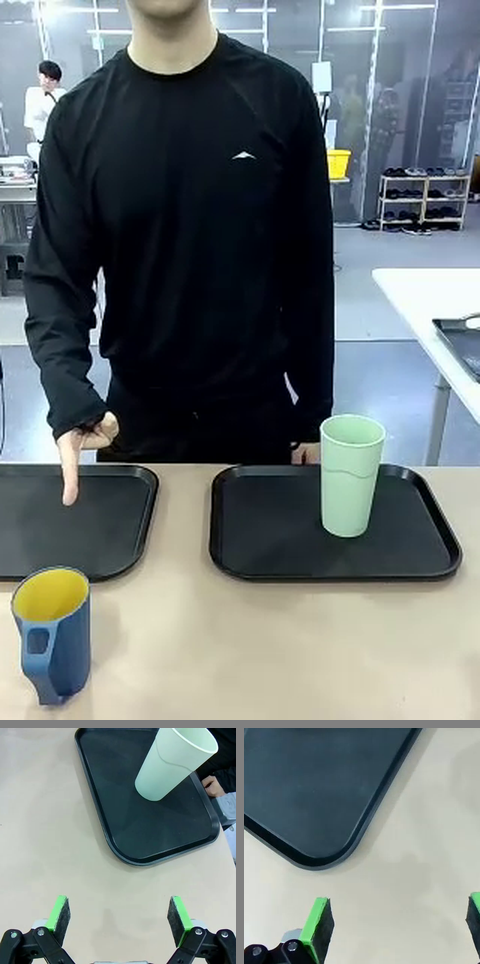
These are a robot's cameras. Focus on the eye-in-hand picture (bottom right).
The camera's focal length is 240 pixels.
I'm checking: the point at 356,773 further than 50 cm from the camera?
no
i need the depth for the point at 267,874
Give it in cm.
29.9 cm
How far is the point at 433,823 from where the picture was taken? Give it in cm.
25.2 cm
